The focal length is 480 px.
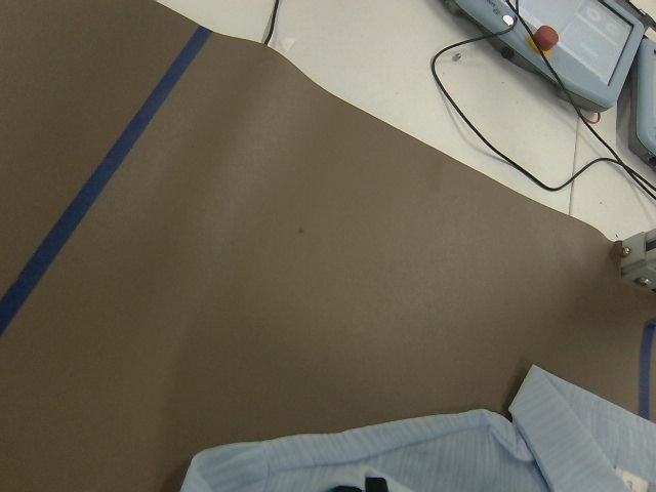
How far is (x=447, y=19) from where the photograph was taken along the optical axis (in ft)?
2.001

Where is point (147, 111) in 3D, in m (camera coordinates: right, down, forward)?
(-0.116, -0.088, 0.304)

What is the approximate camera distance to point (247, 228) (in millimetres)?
296

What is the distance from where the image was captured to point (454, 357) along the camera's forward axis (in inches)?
12.18

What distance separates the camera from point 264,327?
0.906 ft

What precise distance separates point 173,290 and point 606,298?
32.1cm

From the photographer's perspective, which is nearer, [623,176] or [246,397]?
[246,397]

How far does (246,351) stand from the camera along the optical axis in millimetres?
267

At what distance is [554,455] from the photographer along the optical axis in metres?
0.300

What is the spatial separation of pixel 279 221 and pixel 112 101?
12.8 cm

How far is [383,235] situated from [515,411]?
0.140 m

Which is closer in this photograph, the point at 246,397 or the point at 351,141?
the point at 246,397

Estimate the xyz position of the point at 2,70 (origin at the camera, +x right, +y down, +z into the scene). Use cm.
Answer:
(-19.4, -10.6, 28.2)

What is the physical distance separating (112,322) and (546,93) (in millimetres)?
588

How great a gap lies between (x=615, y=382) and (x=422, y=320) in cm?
15.8

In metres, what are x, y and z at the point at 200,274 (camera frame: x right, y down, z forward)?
(-0.074, 0.015, 0.275)

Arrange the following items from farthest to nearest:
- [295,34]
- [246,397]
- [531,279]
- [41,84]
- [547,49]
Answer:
1. [547,49]
2. [295,34]
3. [531,279]
4. [41,84]
5. [246,397]

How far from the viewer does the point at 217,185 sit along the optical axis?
11.82 inches

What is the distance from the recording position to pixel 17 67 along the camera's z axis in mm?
286

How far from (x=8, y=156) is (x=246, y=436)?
20.2 cm

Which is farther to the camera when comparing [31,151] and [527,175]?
[527,175]

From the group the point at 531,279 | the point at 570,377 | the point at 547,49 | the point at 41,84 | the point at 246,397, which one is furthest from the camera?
the point at 547,49

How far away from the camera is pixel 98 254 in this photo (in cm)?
26.1
